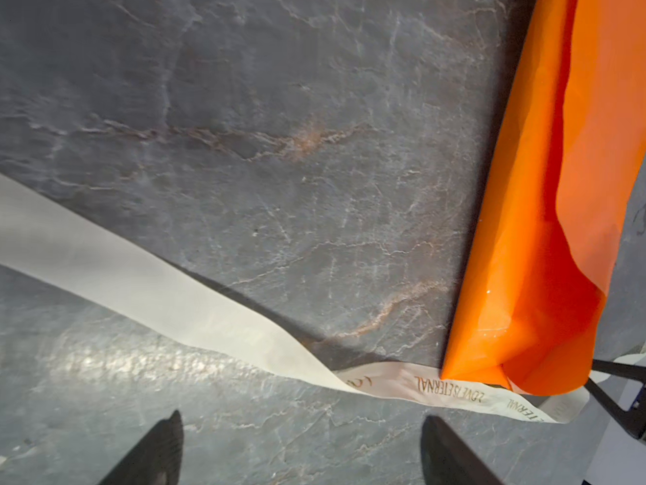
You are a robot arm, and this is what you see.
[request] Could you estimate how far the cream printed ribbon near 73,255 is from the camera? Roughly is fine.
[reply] 11 cm or so.
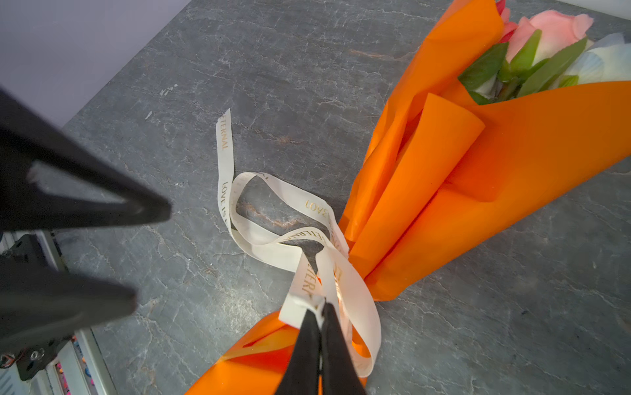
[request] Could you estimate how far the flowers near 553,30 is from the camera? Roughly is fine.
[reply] 20 cm or so.
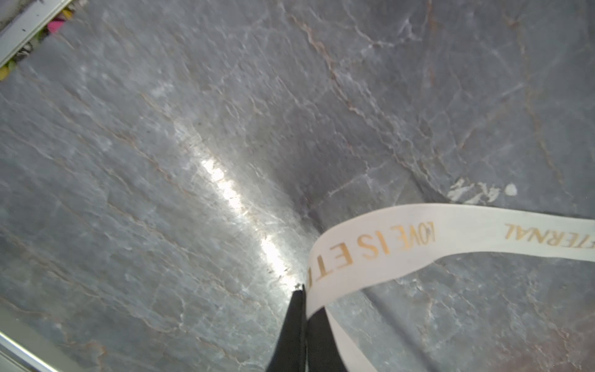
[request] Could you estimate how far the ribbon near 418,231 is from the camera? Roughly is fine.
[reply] 12 cm or so.
